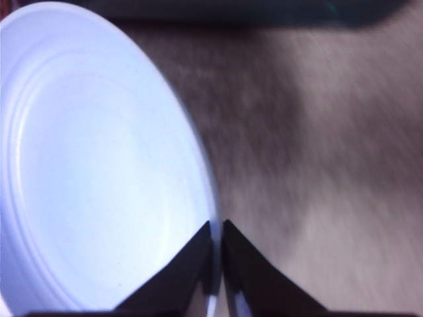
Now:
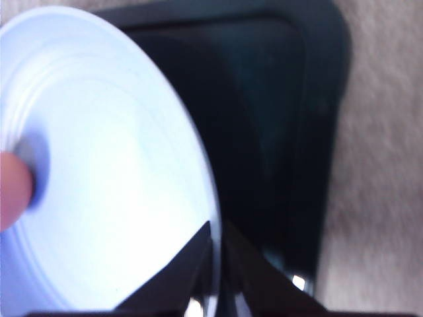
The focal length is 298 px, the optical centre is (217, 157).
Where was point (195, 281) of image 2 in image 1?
on the gripper
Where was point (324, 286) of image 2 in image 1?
out of view
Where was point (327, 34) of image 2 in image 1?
out of view
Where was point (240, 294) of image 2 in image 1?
on the gripper
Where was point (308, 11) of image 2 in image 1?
out of view
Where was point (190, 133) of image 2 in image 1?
moved
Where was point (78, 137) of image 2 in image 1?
out of view
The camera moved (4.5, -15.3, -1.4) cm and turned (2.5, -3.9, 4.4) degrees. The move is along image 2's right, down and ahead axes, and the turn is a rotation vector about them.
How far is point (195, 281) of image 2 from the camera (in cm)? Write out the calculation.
In image 1: it moves with the camera, so can't triangulate
Depth ≈ 7.7 cm
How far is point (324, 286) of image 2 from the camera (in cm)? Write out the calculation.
In image 1: out of view, so can't triangulate
Depth ≈ 11.2 cm
